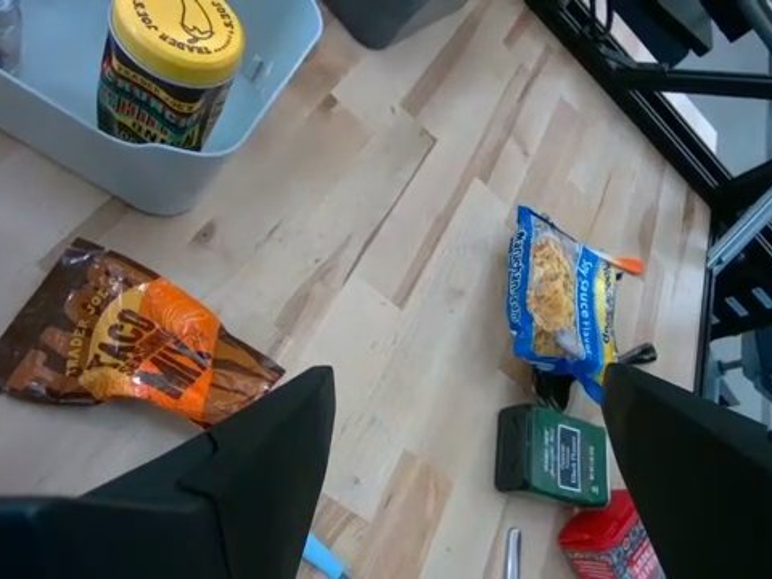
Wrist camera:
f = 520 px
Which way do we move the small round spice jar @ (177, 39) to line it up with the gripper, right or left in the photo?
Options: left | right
right
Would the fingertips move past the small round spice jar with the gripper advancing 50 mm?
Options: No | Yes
No
